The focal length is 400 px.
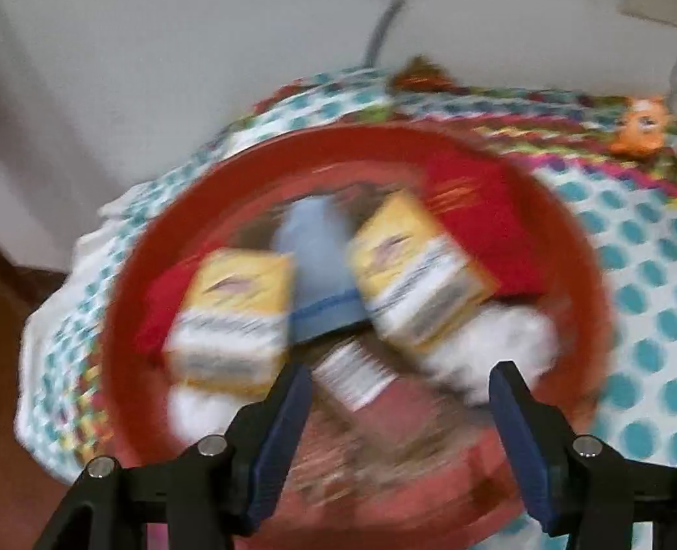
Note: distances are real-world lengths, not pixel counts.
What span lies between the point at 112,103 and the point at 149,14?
0.625ft

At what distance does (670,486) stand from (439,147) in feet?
0.94

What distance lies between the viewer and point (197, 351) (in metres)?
0.17

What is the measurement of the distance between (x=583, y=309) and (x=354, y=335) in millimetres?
138

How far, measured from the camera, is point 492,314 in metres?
0.20

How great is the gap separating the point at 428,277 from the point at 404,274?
1.7 cm

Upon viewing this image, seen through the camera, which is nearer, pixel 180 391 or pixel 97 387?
pixel 180 391

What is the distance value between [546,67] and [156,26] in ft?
1.64

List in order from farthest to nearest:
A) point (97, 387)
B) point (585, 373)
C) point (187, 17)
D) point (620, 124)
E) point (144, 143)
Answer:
point (144, 143)
point (187, 17)
point (97, 387)
point (620, 124)
point (585, 373)

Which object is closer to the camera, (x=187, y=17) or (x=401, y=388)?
(x=401, y=388)

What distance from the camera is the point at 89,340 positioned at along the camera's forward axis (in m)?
0.41

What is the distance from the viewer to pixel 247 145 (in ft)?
1.23

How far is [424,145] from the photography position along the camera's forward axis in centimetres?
30.6

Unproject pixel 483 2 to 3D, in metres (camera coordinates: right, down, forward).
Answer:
(0.140, -0.285, 0.324)

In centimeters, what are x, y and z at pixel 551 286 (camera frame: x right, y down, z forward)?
(13.5, 0.9, 22.9)

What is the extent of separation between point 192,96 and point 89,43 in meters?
0.22

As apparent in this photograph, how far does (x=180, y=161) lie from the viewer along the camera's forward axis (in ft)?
2.02

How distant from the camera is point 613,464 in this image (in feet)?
0.20

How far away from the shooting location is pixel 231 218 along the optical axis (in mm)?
329

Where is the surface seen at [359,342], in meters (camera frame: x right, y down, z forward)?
(0.012, 0.040, 0.238)

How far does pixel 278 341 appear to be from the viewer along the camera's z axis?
0.18 m

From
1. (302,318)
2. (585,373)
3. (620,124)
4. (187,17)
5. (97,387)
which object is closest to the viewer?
(585,373)

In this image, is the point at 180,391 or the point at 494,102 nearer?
the point at 180,391
